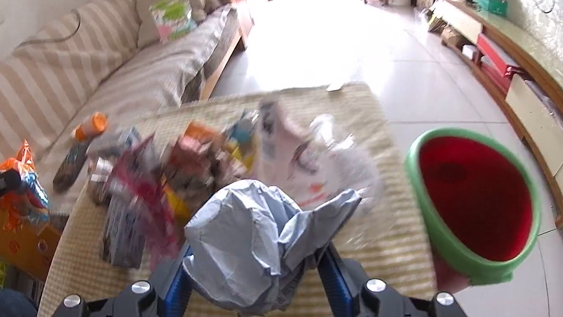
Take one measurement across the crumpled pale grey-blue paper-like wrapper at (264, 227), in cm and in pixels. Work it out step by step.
Real span ≈ 4.9 cm
Edges: (219, 190), (310, 264)
Span in pixels = √((310 − 219)² + (264 − 190)²) = 117 px
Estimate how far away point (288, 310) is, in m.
0.202
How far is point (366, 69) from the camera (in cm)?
122.4
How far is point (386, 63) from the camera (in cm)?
123.0
